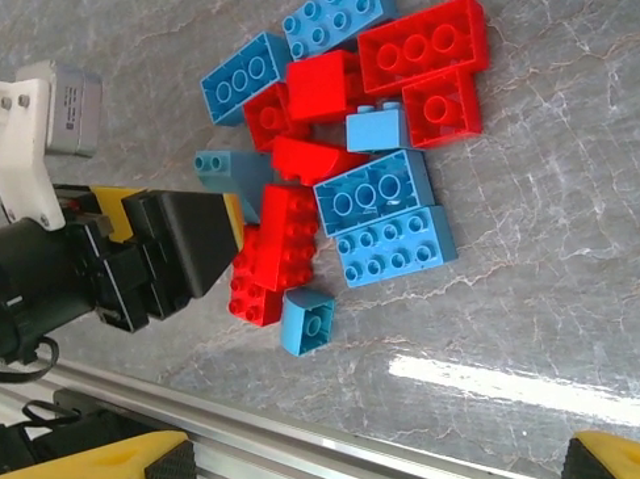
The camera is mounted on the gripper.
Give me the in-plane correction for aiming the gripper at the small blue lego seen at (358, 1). 1.0 cm to the left, 7.8 cm up.
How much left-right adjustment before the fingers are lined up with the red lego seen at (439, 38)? 3.1 cm to the right.
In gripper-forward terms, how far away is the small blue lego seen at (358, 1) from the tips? Around 23.7 cm.
